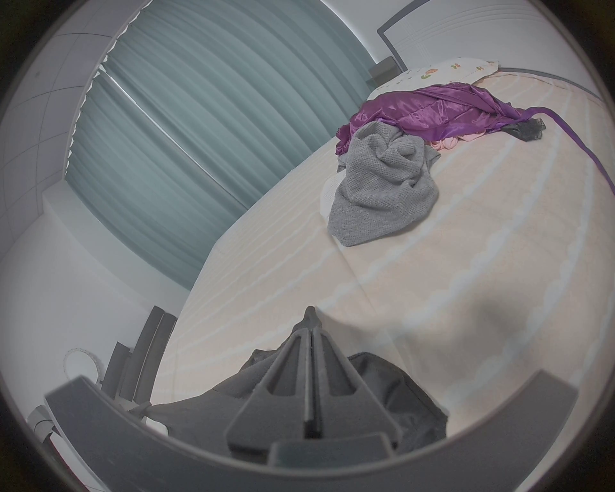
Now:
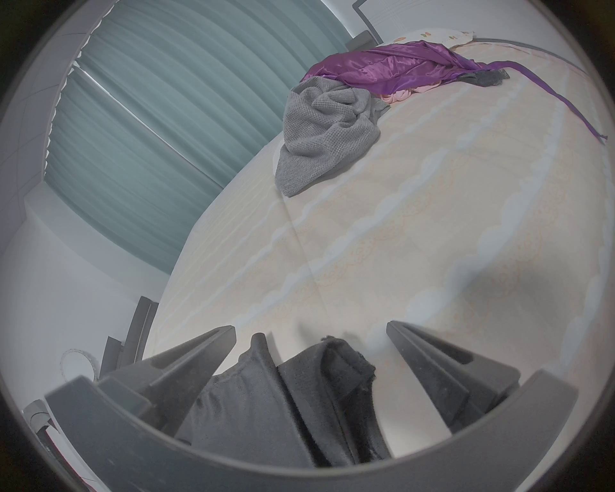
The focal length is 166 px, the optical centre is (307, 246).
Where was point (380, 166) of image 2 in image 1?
[447, 234]
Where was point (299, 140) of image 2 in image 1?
[365, 193]
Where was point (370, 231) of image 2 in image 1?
[446, 305]
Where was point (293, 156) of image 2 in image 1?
[355, 206]
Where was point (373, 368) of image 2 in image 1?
[447, 416]
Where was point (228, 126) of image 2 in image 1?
[255, 147]
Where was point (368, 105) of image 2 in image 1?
[424, 156]
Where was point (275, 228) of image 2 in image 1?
[337, 280]
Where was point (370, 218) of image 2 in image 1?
[446, 292]
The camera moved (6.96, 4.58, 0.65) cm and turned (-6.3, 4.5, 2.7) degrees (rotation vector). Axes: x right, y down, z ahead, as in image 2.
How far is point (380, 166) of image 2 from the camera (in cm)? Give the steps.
Same point in image 1: (447, 234)
Lens distortion: too large to triangulate
Estimated depth ~ 15.7 cm
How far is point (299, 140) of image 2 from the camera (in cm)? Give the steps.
Same point in image 1: (365, 193)
Lens distortion: too large to triangulate
Estimated depth ~ 20.2 cm
